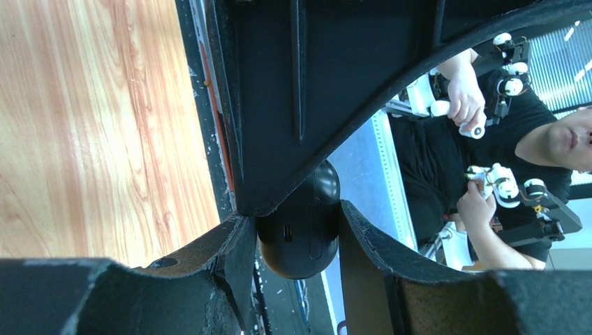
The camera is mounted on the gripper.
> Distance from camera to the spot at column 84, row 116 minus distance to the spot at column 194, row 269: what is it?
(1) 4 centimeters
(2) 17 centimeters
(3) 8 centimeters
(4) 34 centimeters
(2)
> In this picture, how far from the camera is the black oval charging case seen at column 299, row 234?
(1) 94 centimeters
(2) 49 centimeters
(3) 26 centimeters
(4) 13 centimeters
(4)
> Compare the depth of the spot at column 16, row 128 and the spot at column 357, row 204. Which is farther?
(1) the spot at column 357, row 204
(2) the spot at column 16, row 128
(1)
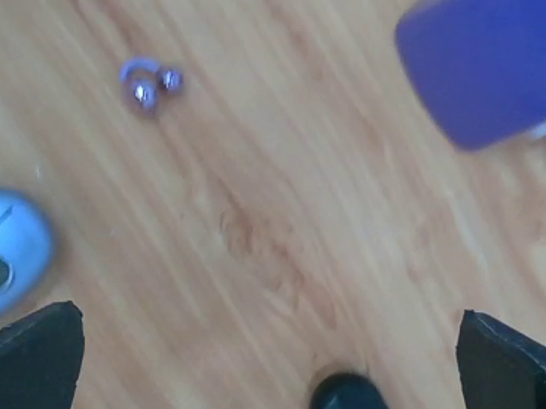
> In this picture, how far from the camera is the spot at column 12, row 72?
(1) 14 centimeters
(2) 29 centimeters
(2)
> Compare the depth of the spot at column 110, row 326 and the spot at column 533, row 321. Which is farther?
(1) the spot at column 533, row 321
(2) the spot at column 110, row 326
(1)
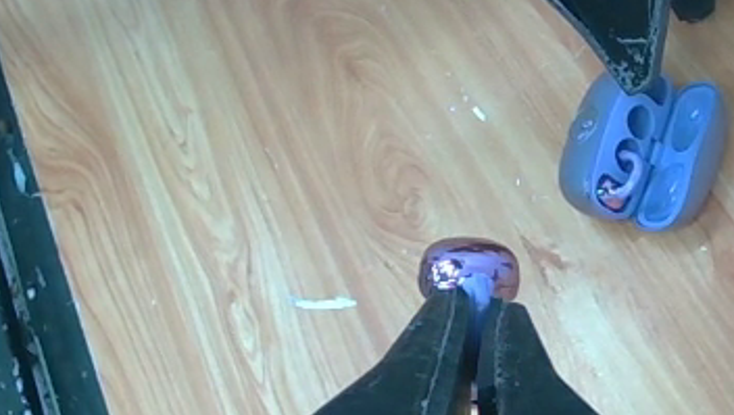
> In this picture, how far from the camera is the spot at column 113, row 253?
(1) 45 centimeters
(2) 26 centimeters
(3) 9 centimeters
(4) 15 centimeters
(1)
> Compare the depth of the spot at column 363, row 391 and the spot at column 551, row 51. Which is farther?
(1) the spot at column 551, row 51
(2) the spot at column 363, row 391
(1)
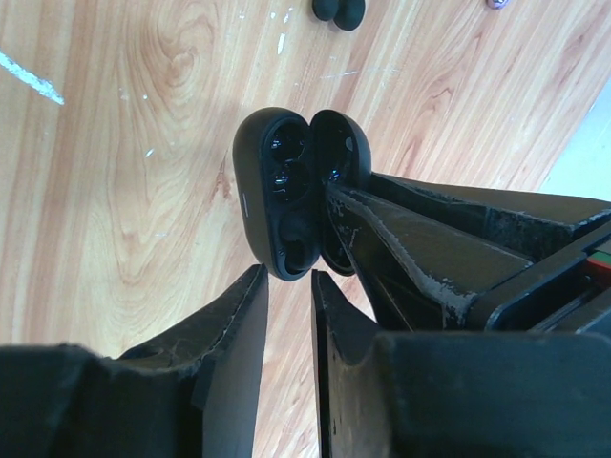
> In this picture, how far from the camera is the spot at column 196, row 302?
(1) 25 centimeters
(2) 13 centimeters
(1)
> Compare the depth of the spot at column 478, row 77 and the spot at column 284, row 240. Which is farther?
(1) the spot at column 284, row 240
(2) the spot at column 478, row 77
(2)
